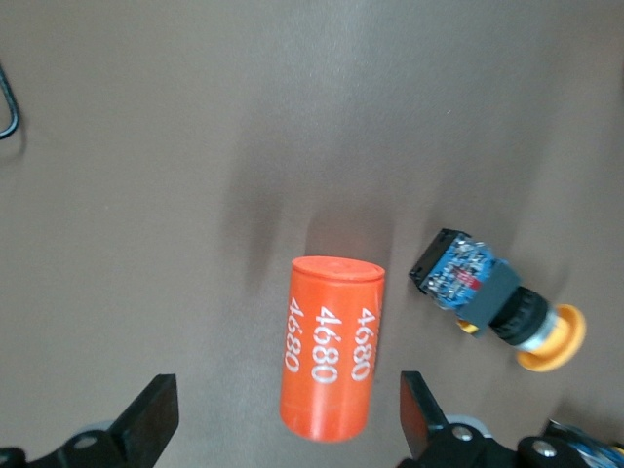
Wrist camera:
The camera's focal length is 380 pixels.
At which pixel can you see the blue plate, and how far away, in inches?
blue plate not found

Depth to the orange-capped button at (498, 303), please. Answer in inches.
approx. 7.1 in

